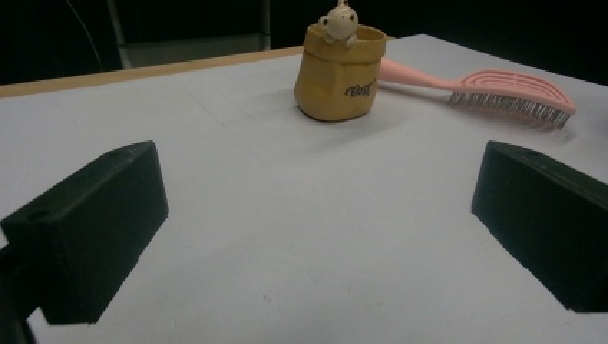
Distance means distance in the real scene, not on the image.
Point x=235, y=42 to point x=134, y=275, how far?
approx. 1812 mm
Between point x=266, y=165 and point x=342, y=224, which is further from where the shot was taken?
point x=266, y=165
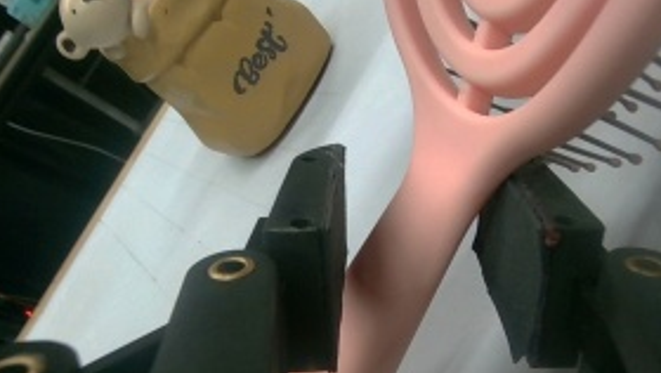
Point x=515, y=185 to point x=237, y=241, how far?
approx. 176 mm
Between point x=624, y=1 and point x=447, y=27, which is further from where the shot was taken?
point x=447, y=27
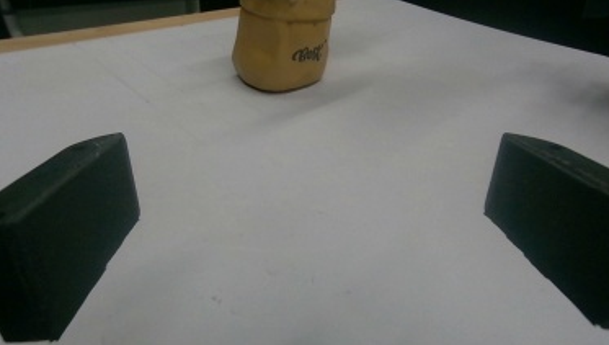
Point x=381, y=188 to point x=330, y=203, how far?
approx. 36 mm
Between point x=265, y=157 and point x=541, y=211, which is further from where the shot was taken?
point x=265, y=157
